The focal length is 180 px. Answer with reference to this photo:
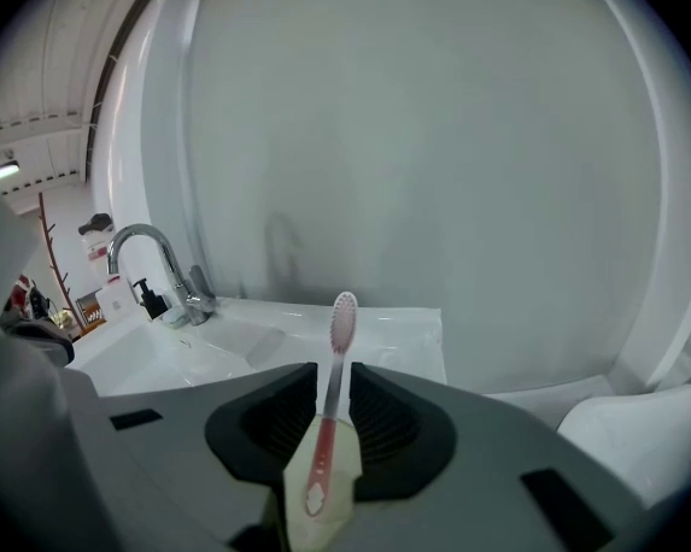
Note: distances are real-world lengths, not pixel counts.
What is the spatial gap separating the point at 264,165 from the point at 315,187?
15.5 centimetres

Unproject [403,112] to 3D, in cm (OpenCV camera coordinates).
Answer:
(10.9, -30.0, 26.1)

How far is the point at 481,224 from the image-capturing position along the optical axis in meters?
0.292

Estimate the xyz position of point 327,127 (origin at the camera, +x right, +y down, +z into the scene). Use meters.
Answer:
(-0.035, -0.306, 0.310)

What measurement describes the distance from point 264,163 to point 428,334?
50.0 centimetres

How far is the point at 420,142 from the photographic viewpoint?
27.5 centimetres

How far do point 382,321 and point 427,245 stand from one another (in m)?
0.178

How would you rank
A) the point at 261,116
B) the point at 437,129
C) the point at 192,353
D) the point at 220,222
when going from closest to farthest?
the point at 437,129 < the point at 192,353 < the point at 261,116 < the point at 220,222

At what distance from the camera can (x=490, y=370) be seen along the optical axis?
386 mm

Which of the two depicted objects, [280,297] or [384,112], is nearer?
[384,112]

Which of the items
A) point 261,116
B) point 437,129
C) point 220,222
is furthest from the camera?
point 220,222

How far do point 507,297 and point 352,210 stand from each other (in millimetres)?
379

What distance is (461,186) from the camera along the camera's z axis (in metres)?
0.281

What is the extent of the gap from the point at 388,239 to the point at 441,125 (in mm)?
239

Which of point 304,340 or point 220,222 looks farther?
point 220,222

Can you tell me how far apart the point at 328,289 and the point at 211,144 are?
0.577 metres

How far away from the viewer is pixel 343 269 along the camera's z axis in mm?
417

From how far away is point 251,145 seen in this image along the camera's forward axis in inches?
14.63

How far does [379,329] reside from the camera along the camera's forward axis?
0.900 ft

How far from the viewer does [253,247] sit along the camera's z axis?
0.483 meters

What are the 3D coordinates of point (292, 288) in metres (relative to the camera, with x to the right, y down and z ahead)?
(-0.146, 0.035, 0.487)

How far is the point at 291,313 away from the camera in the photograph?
12.86 inches

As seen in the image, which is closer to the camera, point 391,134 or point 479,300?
point 391,134
